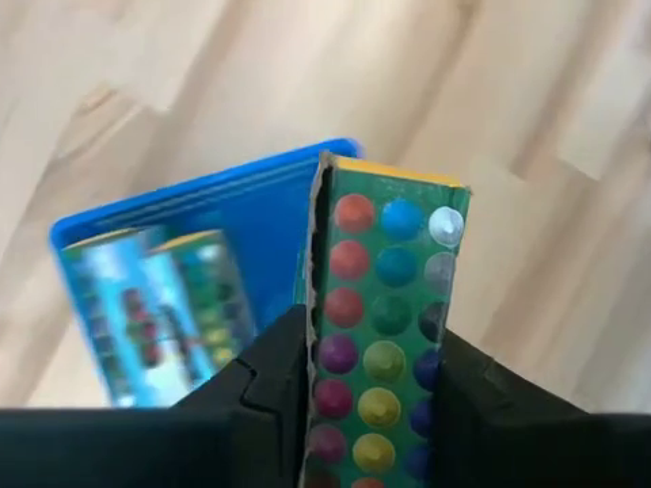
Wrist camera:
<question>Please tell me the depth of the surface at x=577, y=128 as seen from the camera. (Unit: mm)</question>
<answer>Maybe 306 mm.</answer>
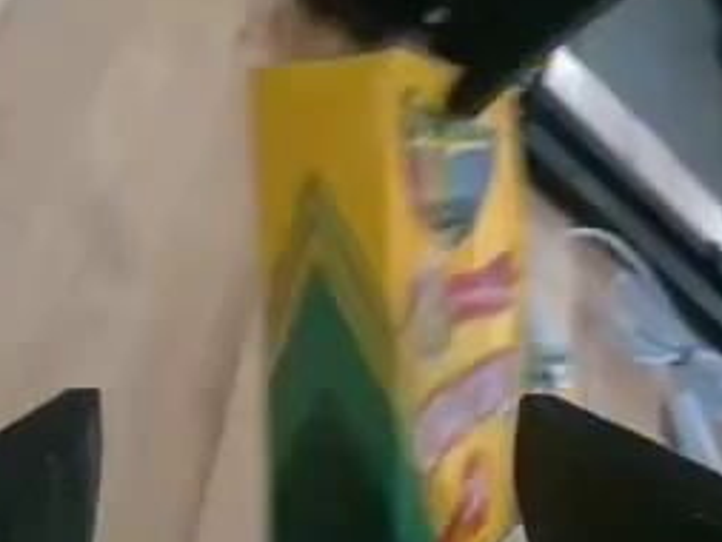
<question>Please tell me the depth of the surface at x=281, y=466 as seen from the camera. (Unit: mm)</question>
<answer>Maybe 163 mm.</answer>
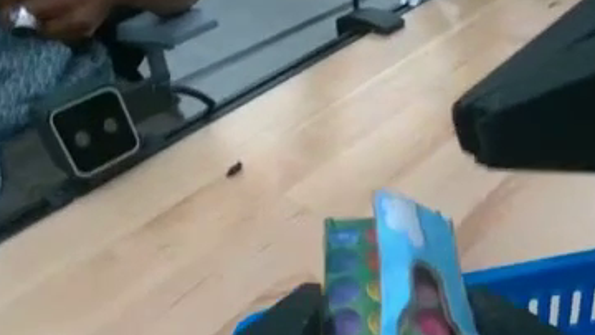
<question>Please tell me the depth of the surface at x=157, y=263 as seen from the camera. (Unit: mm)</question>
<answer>Maybe 269 mm.</answer>
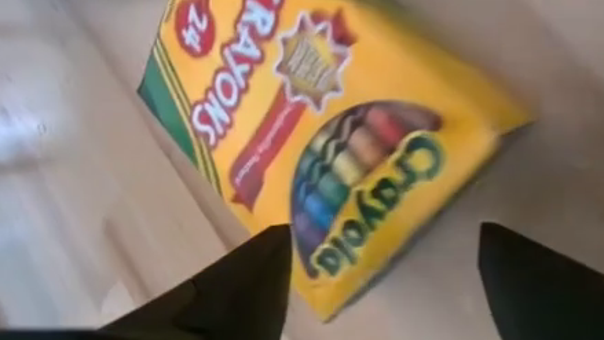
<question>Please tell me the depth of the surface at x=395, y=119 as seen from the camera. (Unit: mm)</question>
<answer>Maybe 94 mm.</answer>
